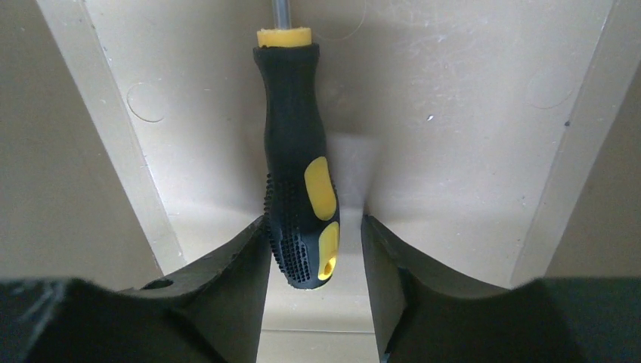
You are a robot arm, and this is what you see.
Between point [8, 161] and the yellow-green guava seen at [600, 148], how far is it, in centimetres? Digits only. Not in the image
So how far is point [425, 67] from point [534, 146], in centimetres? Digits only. 5.5
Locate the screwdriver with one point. [298, 151]
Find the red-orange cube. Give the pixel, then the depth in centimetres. Not in frame
